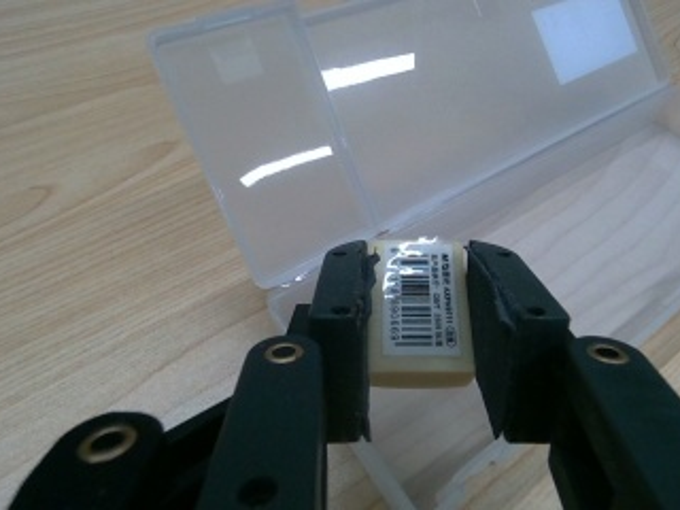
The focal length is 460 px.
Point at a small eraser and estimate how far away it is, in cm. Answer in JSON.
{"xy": [419, 332], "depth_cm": 8.9}
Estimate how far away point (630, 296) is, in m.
0.16
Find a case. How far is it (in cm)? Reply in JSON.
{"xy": [451, 120], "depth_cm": 16.2}
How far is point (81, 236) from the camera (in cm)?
16.5
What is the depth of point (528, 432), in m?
0.08
